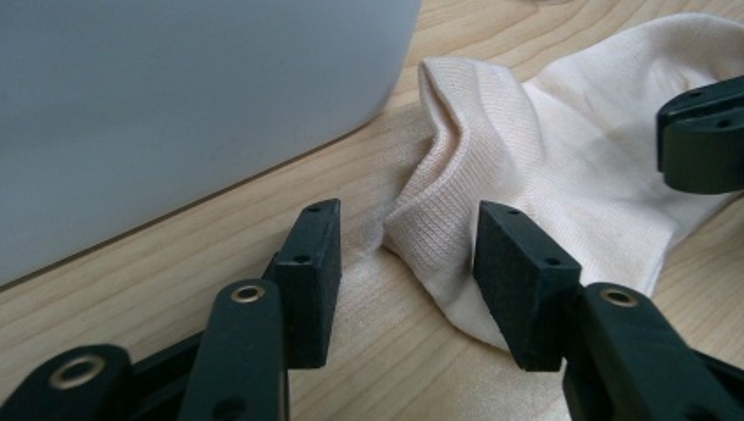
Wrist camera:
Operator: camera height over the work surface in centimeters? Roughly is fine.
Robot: 10 centimeters.
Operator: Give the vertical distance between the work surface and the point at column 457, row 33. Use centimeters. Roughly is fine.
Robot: 0 centimeters.
